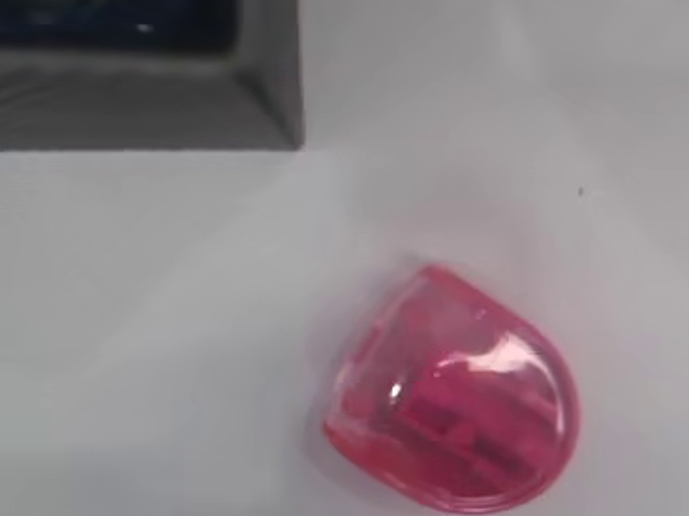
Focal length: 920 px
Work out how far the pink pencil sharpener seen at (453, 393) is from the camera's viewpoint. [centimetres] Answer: I'd say 15.3cm.
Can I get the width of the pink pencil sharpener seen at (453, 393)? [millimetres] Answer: Around 42mm, I'd say.
